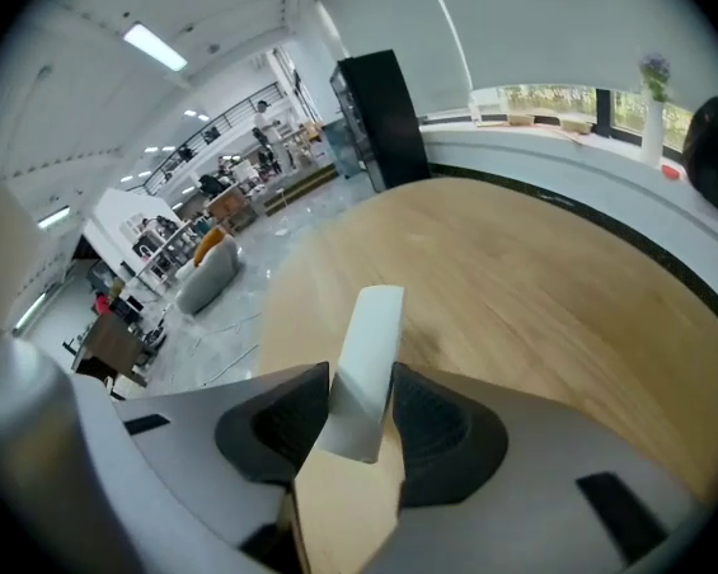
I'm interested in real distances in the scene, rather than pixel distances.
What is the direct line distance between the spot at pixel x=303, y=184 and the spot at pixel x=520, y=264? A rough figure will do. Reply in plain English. Just about 3.46 meters.
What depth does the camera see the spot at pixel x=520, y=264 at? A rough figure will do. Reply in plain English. Depth: 0.18 meters.
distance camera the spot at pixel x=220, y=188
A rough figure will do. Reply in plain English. Its depth is about 3.24 meters.
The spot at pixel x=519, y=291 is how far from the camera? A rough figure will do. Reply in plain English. Looks like 0.16 meters.
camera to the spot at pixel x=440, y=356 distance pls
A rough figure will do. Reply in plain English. Close to 0.16 meters.
